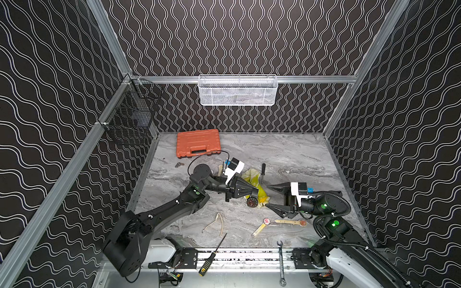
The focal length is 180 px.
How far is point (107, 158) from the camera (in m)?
0.797
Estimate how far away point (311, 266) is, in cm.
74.2
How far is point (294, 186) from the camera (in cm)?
54.3
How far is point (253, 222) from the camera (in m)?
0.862
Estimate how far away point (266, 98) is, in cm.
90.8
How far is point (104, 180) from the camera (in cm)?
77.5
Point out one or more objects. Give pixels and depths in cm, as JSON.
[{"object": "orange strap watch", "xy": [301, 223], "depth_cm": 84.6}, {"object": "yellow strap red dial watch", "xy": [266, 221], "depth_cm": 85.7}, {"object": "black yellow screwdriver", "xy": [205, 267], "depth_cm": 72.2}, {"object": "black wire basket", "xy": [128, 119], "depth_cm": 96.0}]
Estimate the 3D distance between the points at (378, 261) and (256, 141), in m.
0.833
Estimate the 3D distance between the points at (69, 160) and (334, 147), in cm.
136.4
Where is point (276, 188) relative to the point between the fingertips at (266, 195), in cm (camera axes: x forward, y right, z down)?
3.1, 4.4, -1.6
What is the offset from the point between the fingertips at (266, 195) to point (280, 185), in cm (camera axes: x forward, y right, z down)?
0.1, 4.8, -3.2
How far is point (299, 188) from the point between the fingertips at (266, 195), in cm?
12.6
